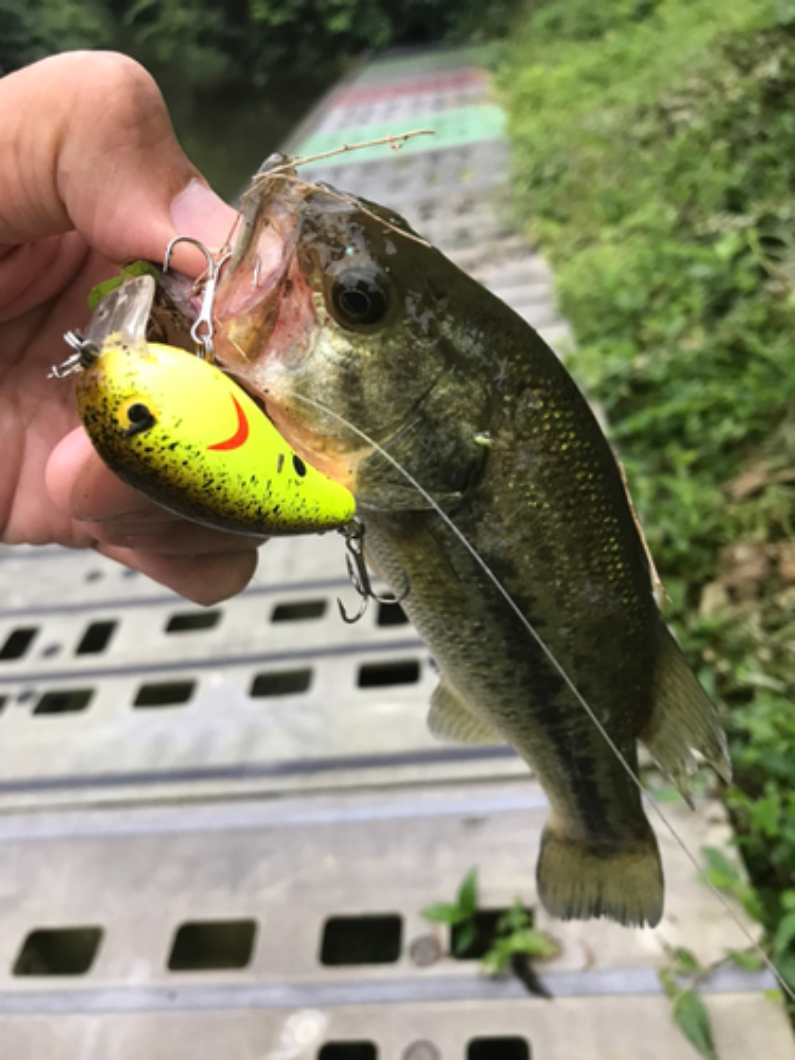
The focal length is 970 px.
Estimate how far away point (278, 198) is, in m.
0.215
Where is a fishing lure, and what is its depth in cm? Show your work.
Pixel: (191, 429)
Opposite edges: (71, 333), (312, 533)
Size in pixels = sqrt((312 - 71)^2 + (533 - 333)^2) = 313 px
Actual size ≈ 5.5 cm
Depth = focal length * actual size / size in pixels = 970 * 5.5 / 313 = 17.0 cm
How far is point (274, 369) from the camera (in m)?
0.212
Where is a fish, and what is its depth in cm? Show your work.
Pixel: (473, 520)
Opposite edges: (276, 157), (658, 921)
Size in pixels = sqrt((658 - 276)^2 + (921 - 157)^2) = 854 px
Actual size ≈ 20.2 cm
Depth = focal length * actual size / size in pixels = 970 * 20.2 / 854 = 22.9 cm
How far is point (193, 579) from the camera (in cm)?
28.9
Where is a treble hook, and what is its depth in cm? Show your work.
Pixel: (206, 297)
Opposite edges: (191, 236), (210, 359)
Size in pixels = sqrt((210 - 191)^2 + (359 - 236)^2) = 124 px
Actual size ≈ 2.6 cm
Depth = focal length * actual size / size in pixels = 970 * 2.6 / 124 = 20.3 cm
